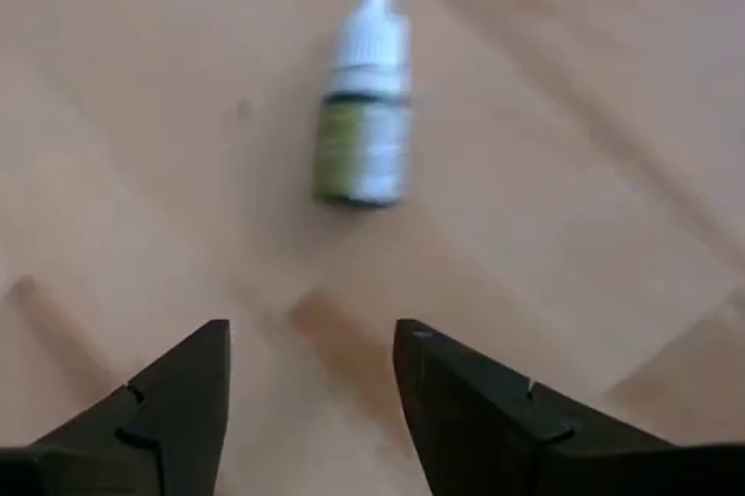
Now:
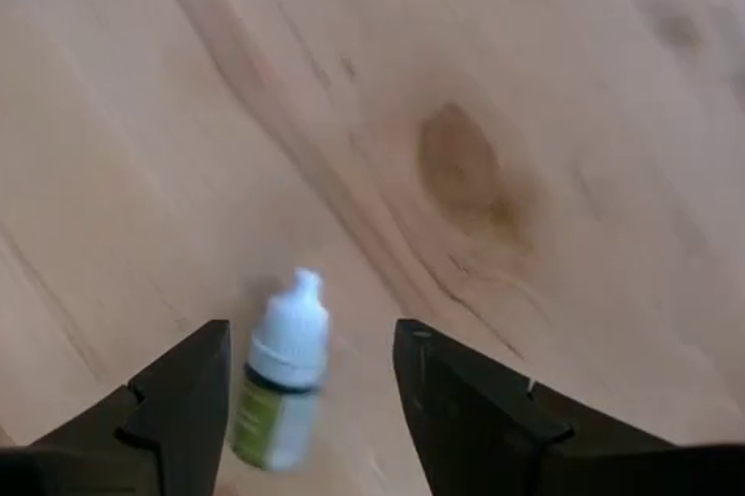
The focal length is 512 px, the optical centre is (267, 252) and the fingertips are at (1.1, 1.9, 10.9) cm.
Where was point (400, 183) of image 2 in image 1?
out of view
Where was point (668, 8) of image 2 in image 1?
out of view
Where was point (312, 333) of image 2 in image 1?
[390, 39]
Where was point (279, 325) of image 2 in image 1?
[351, 34]
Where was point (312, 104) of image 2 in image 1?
out of view
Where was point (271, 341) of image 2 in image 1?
[345, 55]
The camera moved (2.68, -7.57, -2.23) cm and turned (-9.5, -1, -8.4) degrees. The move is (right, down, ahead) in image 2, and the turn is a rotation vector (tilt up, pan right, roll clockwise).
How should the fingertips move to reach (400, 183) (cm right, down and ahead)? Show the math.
Match in image 1: out of view, so can't triangulate
Depth by eye ≈ 12.0 cm
Right of the camera = (x - centre x) × depth / focal length = (400 - 267) × 12.0 / 512 = 3.1 cm
Down from the camera = (y - centre y) × depth / focal length = (183 - 252) × 12.0 / 512 = -1.6 cm
Offset = (right, down, depth) - fingertips = (3.1, -1.6, 12.0) - (1.1, 1.9, 10.9) = (2.0, -3.5, 1.1) cm
Between the fingers? no
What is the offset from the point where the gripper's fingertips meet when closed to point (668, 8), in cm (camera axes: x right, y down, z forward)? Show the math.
Match in image 1: out of view, so can't triangulate
Depth by eye ≈ 10.3 cm
Right of the camera ≈ 8.2 cm
Down from the camera ≈ -5.0 cm
Offset = (right, down, depth) - fingertips = (8.2, -5.0, 10.3) - (1.1, 1.9, 10.9) = (7.1, -6.9, -0.6) cm
Between the fingers? no
